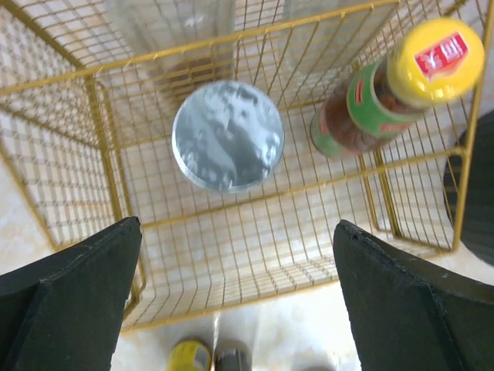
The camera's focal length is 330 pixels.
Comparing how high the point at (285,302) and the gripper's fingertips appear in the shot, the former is lower.
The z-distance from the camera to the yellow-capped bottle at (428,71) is 12.6cm.
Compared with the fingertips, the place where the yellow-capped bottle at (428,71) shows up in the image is higher.
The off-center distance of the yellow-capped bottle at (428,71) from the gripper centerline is 7.5cm right.
